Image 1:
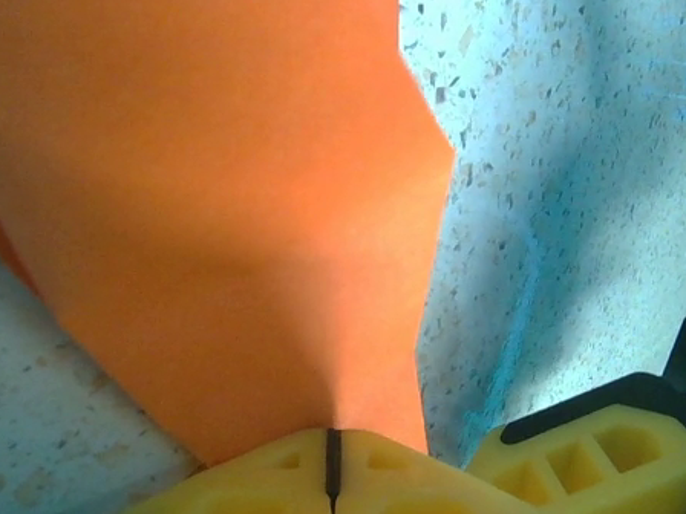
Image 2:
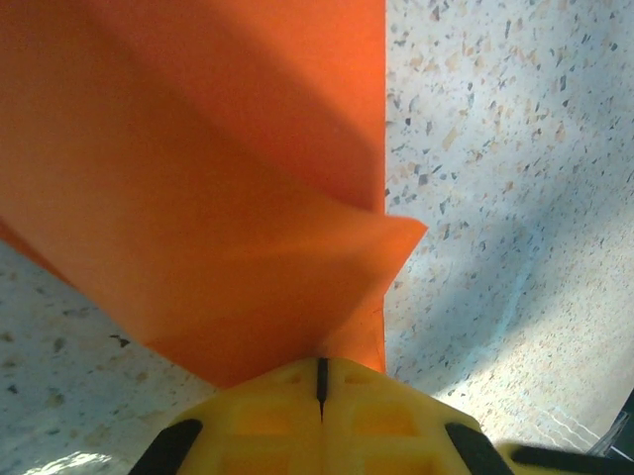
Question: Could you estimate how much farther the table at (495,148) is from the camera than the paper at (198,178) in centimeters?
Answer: about 4.5 cm

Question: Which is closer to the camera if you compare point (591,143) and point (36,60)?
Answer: point (36,60)

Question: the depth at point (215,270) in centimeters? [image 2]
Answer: about 6.6 cm

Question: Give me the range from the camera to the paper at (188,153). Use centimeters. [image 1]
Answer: about 6.1 cm

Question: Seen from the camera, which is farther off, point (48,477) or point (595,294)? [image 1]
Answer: point (595,294)

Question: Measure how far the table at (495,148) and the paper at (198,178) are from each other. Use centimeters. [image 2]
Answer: about 8.1 cm

